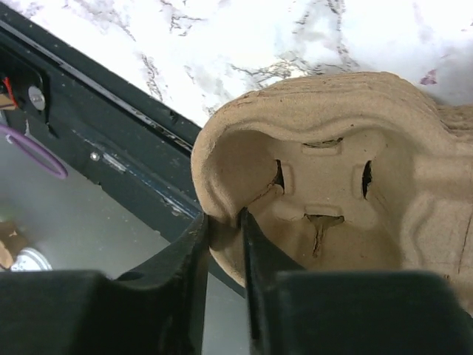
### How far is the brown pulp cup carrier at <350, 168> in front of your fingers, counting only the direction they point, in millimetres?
30

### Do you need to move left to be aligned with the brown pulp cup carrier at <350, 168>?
no

